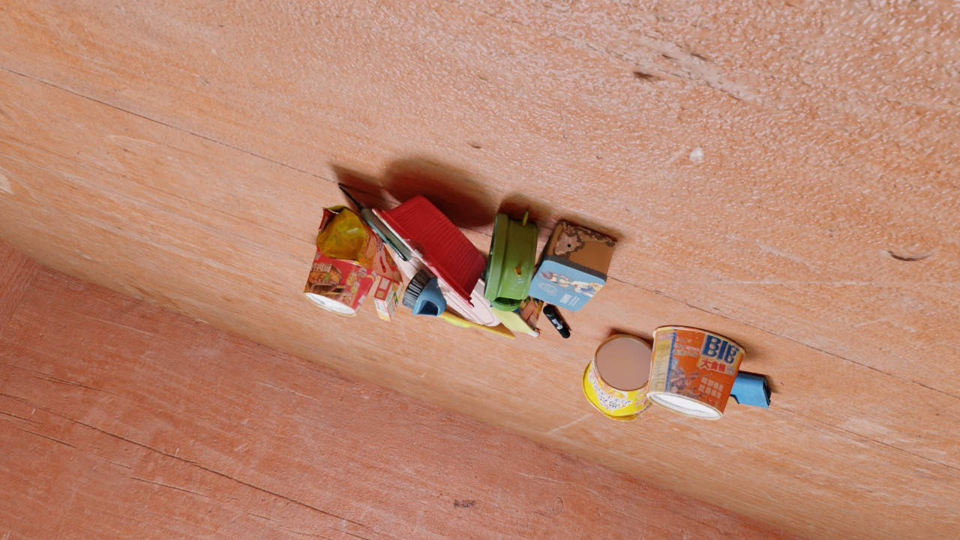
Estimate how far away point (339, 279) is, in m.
1.27
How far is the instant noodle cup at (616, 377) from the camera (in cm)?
123.4
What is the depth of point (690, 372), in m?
1.06
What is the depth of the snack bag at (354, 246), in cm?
105.0
